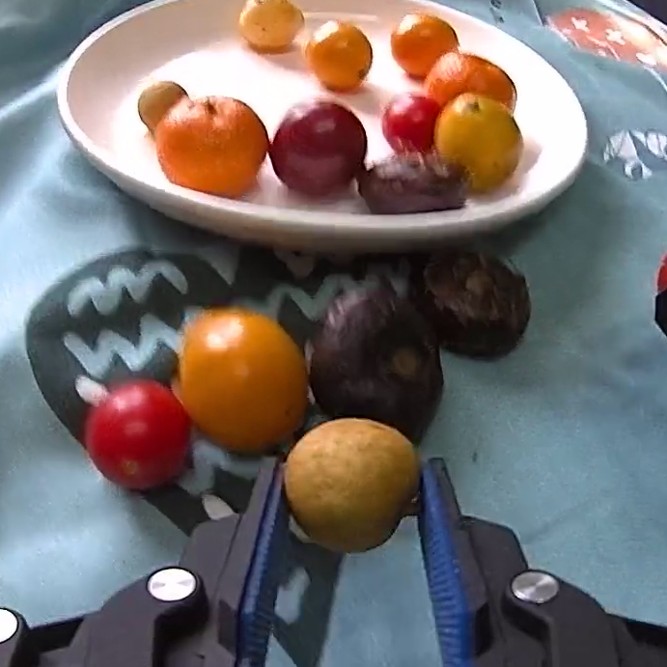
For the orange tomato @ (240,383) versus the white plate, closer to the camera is the orange tomato.
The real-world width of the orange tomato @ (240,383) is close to 36 mm.
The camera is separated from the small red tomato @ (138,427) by 148 mm.
